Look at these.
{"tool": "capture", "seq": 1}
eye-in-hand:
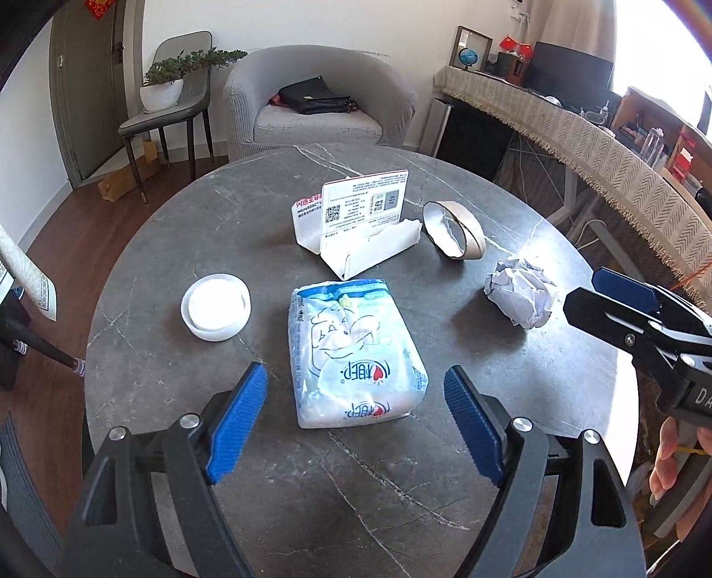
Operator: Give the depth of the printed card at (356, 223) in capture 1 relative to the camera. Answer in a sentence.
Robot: Seen from the camera, the printed card at (356, 223) in capture 1 lies at a depth of 7.0 inches.
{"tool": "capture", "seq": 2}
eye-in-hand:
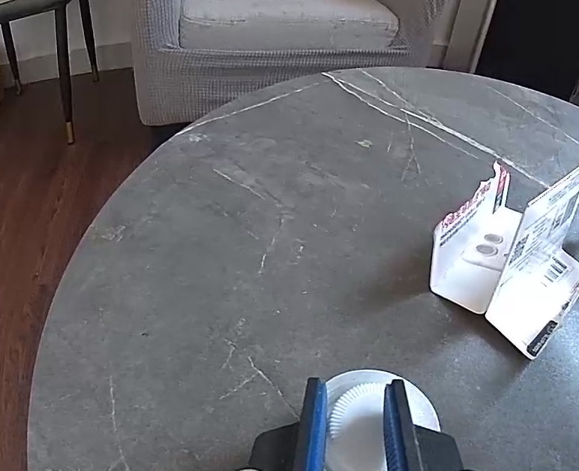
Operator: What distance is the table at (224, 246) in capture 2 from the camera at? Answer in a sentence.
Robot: From the look of it, the table at (224, 246) in capture 2 is 7.3 inches from the camera.
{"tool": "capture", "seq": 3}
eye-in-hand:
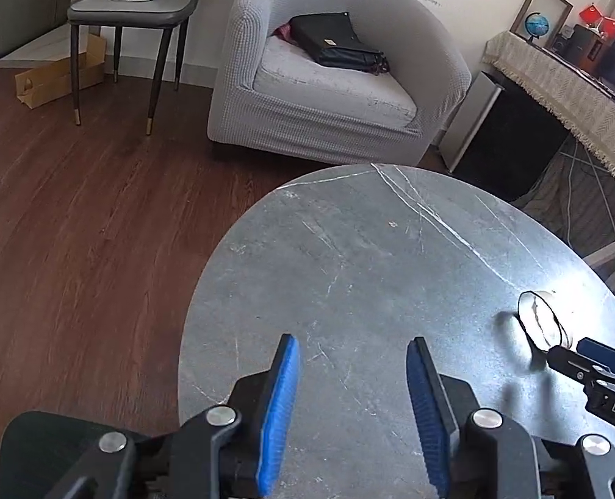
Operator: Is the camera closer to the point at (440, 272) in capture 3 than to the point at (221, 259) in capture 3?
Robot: No.
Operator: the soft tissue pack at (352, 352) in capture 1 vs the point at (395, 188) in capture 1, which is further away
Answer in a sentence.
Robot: Ranking the soft tissue pack at (352, 352) in capture 1 and the point at (395, 188) in capture 1 by depth, the farther comes out as the point at (395, 188) in capture 1.
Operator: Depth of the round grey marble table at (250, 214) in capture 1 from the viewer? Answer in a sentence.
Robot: The estimated depth of the round grey marble table at (250, 214) in capture 1 from the camera is 8.0 inches.
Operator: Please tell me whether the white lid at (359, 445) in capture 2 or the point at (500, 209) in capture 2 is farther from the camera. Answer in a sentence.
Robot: Comparing how far the white lid at (359, 445) in capture 2 and the point at (500, 209) in capture 2 are from the camera, the farther is the point at (500, 209) in capture 2.
